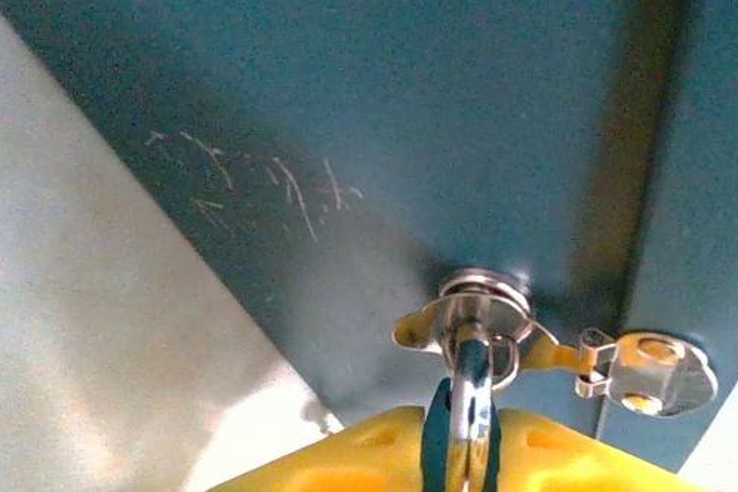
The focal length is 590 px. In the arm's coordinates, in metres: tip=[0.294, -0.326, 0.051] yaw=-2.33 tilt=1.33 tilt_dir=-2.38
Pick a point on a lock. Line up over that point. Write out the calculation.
Lock: at (483, 294)
Where the gripper would land: (236, 392)
Error right in the picture ≈ -0.006 m (measured in the arm's xy plane; from this camera angle, the point appears right of the landing spot)
Error up in the picture ≈ 0.034 m
Picture right, in the arm's axes = (cos(yaw), sin(yaw)) = (cos(-2.33), sin(-2.33)) = (-0.688, -0.725)
Picture up, in the arm's axes = (-sin(yaw), cos(yaw)) = (0.725, -0.688)
Move = error right * picture right + error up * picture up = -0.006 * (-0.688, -0.725) + 0.034 * (0.725, -0.688) = (0.029, -0.019) m
Goal = tip + move = (0.294, -0.326) + (0.029, -0.019) = (0.323, -0.345) m
Length of the move = sqrt(0.029^2 + (-0.019)^2) = 0.035 m
Lined up before moving (within 0.02 m)? 0.035 >= 0.02, so no
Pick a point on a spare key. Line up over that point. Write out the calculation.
Spare key: at (469, 437)
Where the gripper would land: (236, 392)
Error right in the picture ≈ -0.018 m (measured in the arm's xy plane; from this camera angle, the point appears right of the landing spot)
Error up in the picture ≈ 0.022 m (measured in the arm's xy plane; from this camera angle, the point appears below the landing spot)
Picture right, in the arm's axes = (cos(yaw), sin(yaw)) = (cos(-2.33), sin(-2.33)) = (-0.688, -0.725)
Picture up, in the arm's axes = (-sin(yaw), cos(yaw)) = (0.725, -0.688)
Move = error right * picture right + error up * picture up = -0.018 * (-0.688, -0.725) + 0.022 * (0.725, -0.688) = (0.028, -0.002) m
Goal = tip + move = (0.294, -0.326) + (0.028, -0.002) = (0.322, -0.328) m
Length of the move = sqrt(0.028^2 + (-0.002)^2) = 0.028 m
Lined up before moving (within 0.02 m)? 0.028 >= 0.02, so no
